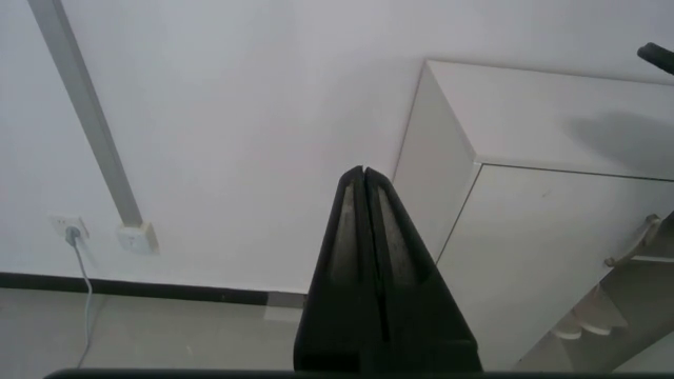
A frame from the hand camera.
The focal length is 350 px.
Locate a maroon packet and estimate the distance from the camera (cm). This photo doesn't show any maroon packet.
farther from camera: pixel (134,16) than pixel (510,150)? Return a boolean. true
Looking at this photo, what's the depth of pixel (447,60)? That's 53.0 cm.
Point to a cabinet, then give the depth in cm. (506,116), 38.8 cm
